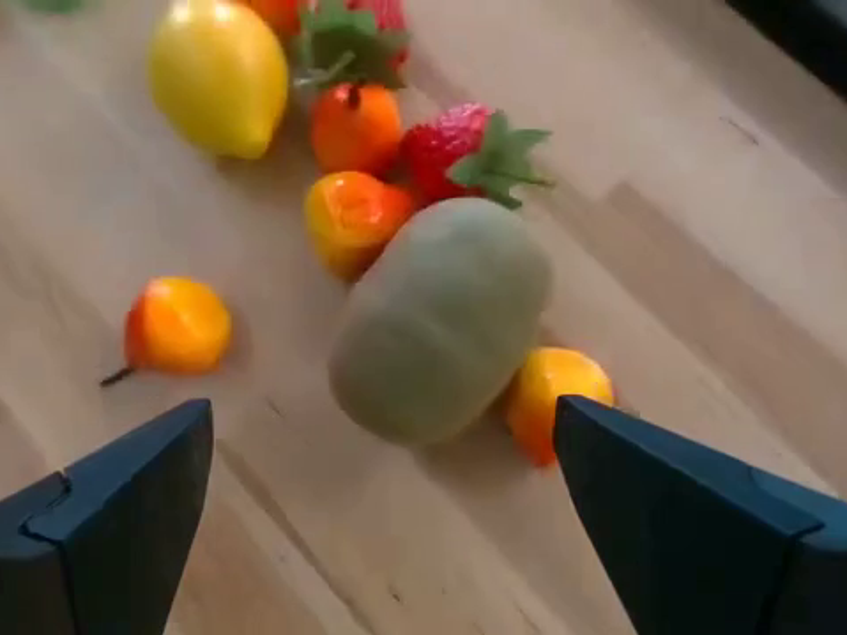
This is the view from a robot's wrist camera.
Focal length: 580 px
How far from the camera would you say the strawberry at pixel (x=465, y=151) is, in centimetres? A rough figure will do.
17
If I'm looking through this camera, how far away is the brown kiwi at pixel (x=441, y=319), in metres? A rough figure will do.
0.15
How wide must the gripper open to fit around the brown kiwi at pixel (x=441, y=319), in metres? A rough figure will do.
0.05
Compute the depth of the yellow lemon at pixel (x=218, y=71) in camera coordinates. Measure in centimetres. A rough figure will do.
17
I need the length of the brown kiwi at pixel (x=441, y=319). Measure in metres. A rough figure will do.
0.07
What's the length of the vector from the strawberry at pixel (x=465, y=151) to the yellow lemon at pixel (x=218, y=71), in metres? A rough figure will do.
0.08
